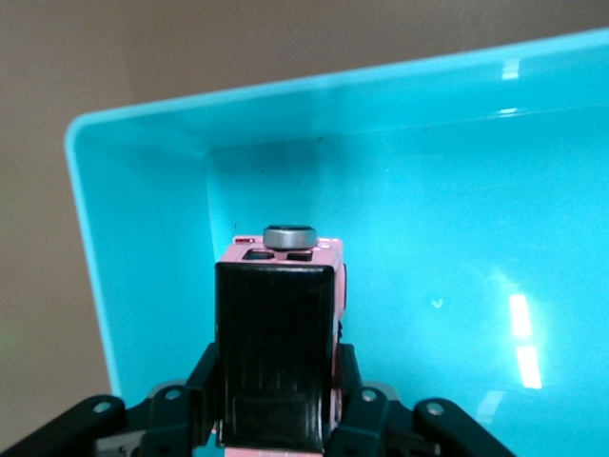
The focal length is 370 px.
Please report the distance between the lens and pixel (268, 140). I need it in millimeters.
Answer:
About 235 millimeters.
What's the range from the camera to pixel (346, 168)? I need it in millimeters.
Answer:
Maybe 229 millimeters.
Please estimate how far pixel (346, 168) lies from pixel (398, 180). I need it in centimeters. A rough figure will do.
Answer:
Best guess: 3 centimeters.
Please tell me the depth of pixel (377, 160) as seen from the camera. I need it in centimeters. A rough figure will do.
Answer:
The depth is 22 centimeters.
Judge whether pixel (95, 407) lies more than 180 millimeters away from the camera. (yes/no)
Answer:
No.
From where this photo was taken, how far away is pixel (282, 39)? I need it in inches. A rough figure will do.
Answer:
9 inches.
